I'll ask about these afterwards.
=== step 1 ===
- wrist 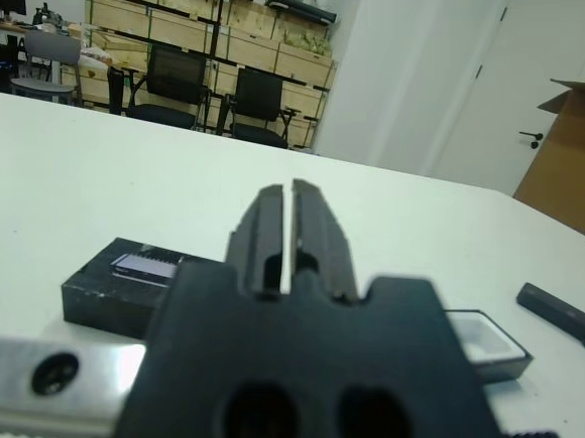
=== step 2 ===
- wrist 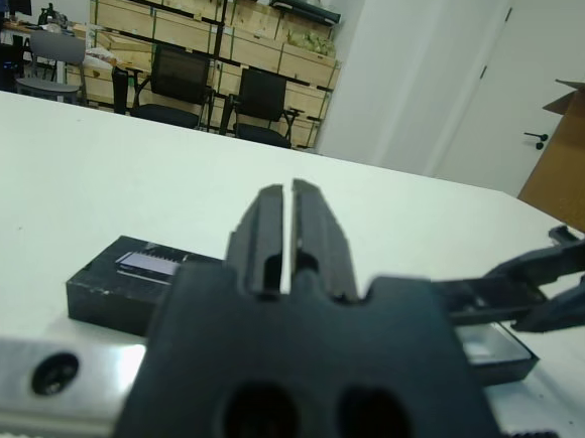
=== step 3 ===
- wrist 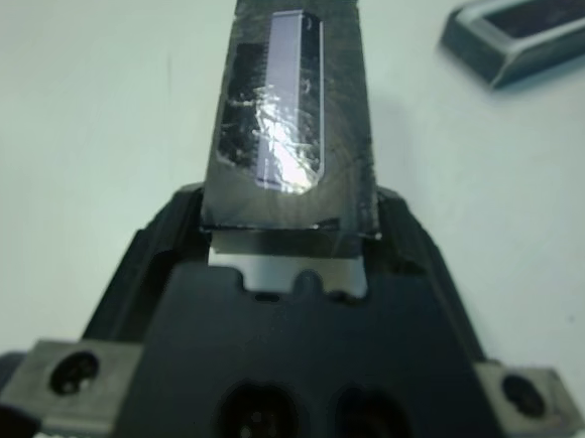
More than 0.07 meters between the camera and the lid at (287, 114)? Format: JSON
{"estimate": true}
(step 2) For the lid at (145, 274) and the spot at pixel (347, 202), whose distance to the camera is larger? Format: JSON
{"estimate": "spot at pixel (347, 202)"}
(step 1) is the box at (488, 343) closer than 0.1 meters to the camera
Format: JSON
{"estimate": false}
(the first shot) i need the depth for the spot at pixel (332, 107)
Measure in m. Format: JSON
{"estimate_m": 2.81}
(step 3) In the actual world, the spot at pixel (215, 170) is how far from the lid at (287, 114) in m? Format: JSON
{"estimate_m": 0.03}
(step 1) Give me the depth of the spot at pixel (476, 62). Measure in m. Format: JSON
{"estimate_m": 2.60}
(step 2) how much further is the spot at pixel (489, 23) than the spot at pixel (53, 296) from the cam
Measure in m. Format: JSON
{"estimate_m": 2.27}
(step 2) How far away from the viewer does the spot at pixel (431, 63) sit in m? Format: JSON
{"estimate_m": 2.61}
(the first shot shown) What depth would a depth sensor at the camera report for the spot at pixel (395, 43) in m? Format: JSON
{"estimate_m": 2.56}
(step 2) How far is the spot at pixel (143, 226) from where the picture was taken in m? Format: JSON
{"estimate_m": 0.27}
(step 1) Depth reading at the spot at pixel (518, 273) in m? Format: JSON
{"estimate_m": 0.40}
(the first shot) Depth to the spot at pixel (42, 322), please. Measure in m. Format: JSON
{"estimate_m": 0.16}
